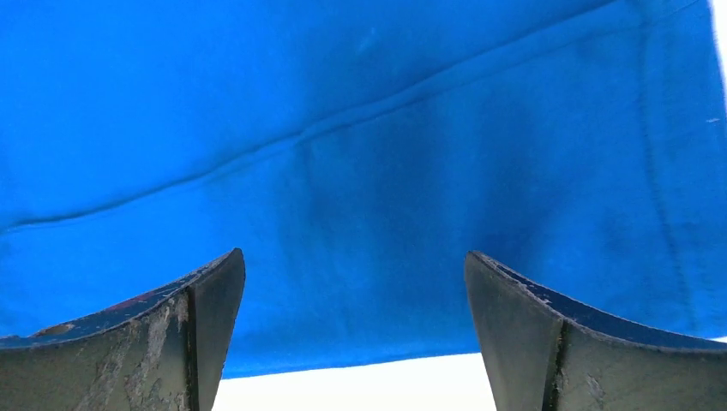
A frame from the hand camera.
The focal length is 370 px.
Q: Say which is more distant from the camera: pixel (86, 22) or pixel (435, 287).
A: pixel (86, 22)
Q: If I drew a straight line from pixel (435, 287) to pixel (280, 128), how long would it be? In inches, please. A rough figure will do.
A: 4
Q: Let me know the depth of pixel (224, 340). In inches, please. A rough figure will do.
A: 5
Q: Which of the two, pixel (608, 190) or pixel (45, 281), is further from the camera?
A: pixel (45, 281)
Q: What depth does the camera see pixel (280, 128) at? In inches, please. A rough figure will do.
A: 7
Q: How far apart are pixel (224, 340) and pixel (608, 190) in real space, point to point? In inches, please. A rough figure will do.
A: 6
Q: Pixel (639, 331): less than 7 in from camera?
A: Yes
